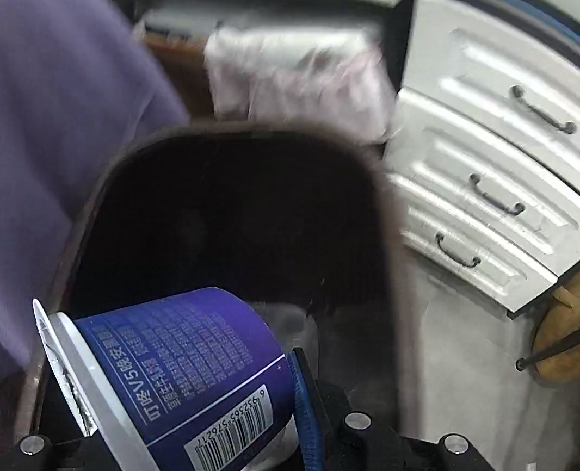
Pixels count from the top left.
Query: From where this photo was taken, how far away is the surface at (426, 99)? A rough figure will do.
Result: 464 millimeters
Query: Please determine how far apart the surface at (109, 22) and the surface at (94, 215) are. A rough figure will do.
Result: 153 millimeters
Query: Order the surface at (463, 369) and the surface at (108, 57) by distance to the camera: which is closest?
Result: the surface at (108, 57)
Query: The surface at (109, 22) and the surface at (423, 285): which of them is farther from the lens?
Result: the surface at (423, 285)
